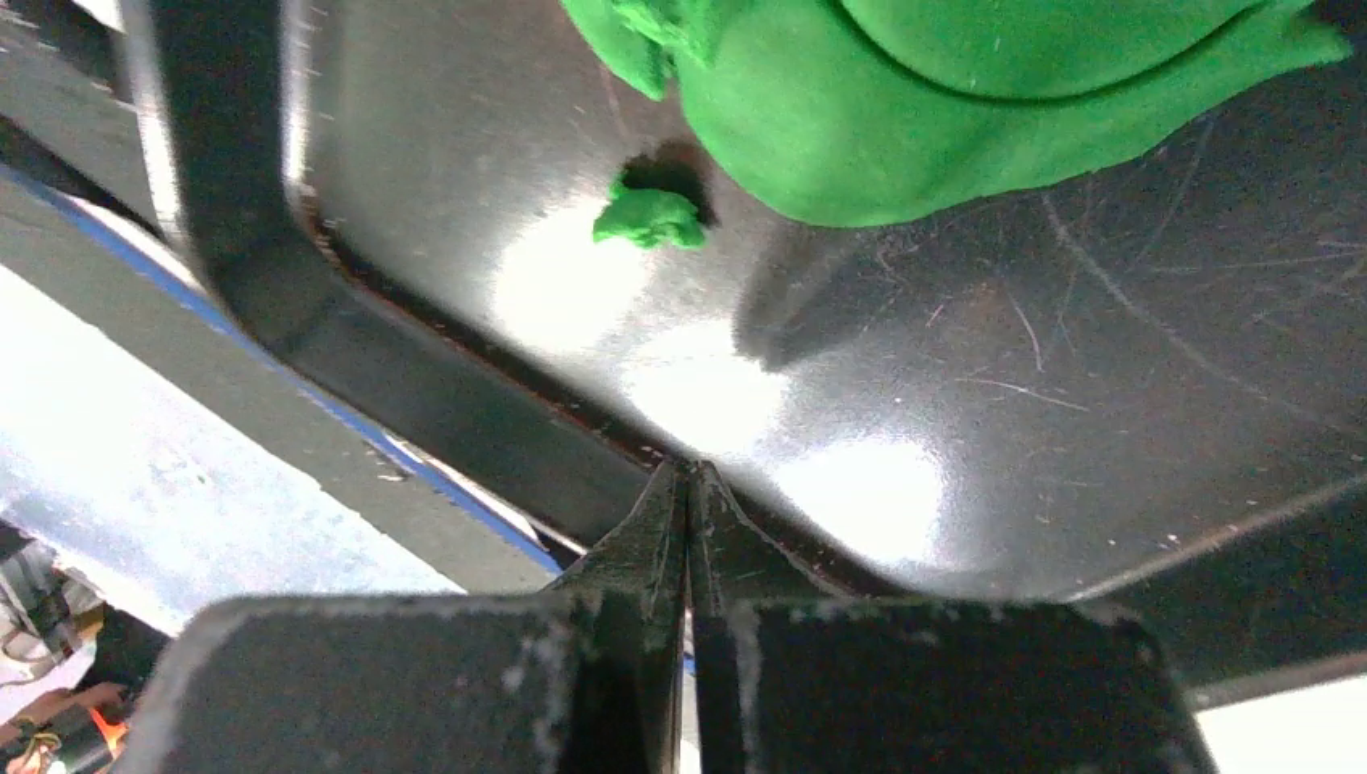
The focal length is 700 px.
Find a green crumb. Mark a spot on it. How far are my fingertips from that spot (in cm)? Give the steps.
Where the fingertips would meet: pixel (685, 471), depth ≈ 14.9 cm
Green crumb: pixel (647, 216), depth ≈ 13.1 cm
Ahead = object depth - fingertip depth = 13.1 - 14.9 = -1.8 cm
Right of the fingertips ≈ -0.7 cm
Down from the fingertips ≈ -5.0 cm
Distance = √(ahead² + right² + down²) = √((-1.8)² + (-0.7)² + (-5.0)²) = 5.4 cm
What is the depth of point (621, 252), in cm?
14.6
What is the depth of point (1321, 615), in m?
0.121
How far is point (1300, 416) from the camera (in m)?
0.116
